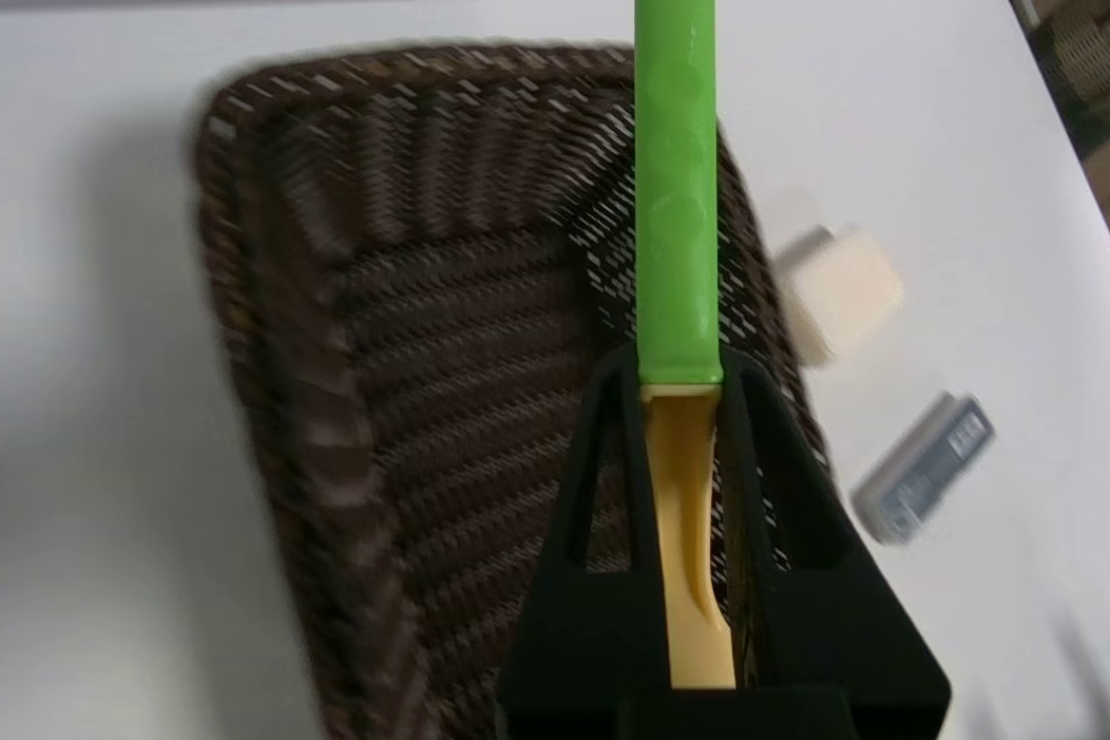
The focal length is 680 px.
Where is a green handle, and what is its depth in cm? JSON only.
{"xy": [685, 307], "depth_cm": 10.9}
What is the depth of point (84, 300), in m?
0.277
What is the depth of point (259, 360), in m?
0.225
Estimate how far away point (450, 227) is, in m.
0.338
